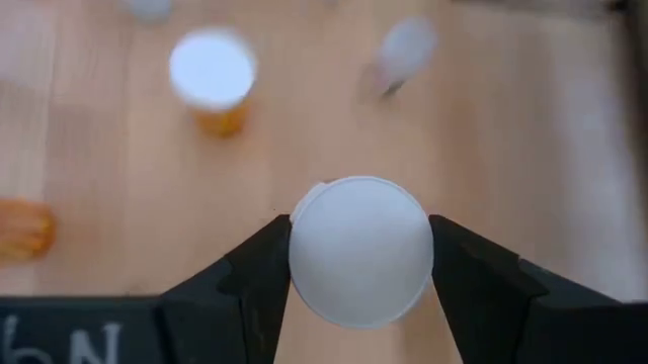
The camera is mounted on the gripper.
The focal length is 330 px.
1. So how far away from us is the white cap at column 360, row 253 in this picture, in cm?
~10 cm.
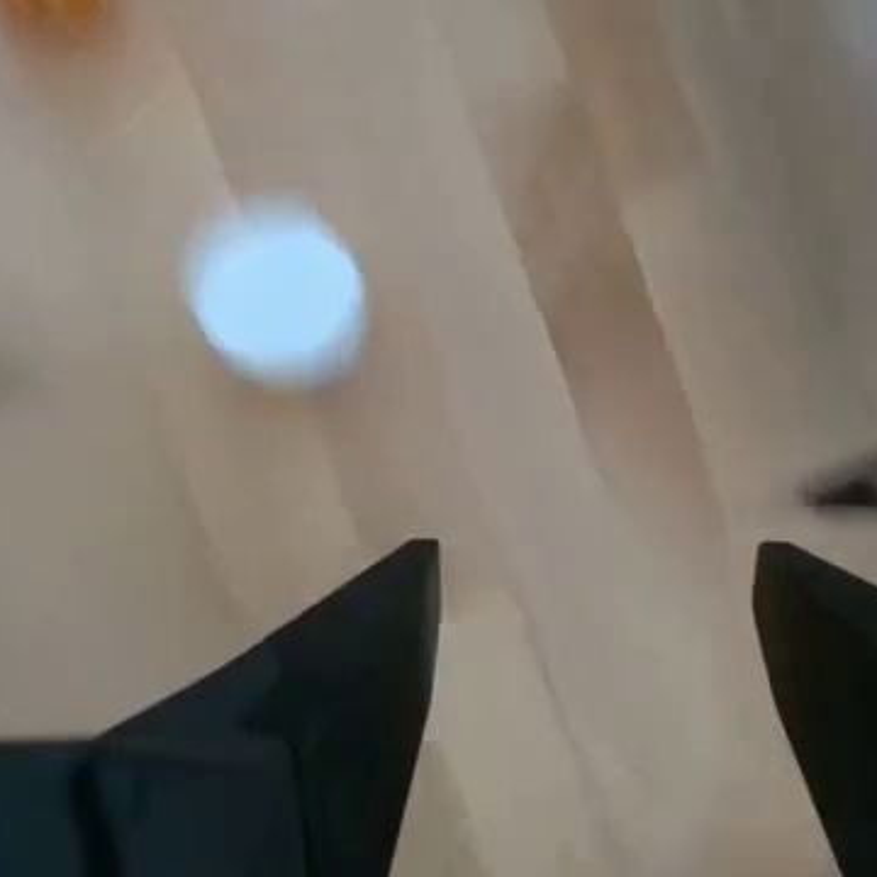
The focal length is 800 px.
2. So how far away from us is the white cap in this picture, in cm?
~21 cm.
